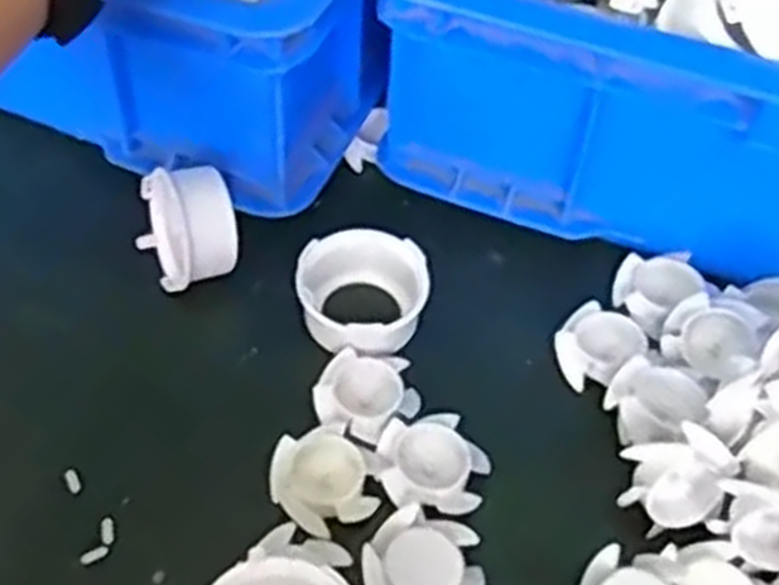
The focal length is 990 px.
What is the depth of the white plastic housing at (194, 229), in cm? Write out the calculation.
Edges: (183, 167), (183, 291)
Real size ≈ 5.5 cm
Size in the image = 291 - 167 = 124 px
Depth = focal length · real size / size in the image = 990 · 5.5 / 124 = 43.9 cm
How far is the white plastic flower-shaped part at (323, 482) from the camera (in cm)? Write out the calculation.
Edges: (323, 426), (323, 538)
Real size ≈ 4.2 cm
Size in the image = 538 - 426 = 112 px
Depth = focal length · real size / size in the image = 990 · 4.2 / 112 = 37.1 cm
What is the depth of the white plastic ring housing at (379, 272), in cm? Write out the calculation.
Edges: (294, 287), (430, 287)
Real size ≈ 5.9 cm
Size in the image = 430 - 294 = 136 px
Depth = focal length · real size / size in the image = 990 · 5.9 / 136 = 42.9 cm
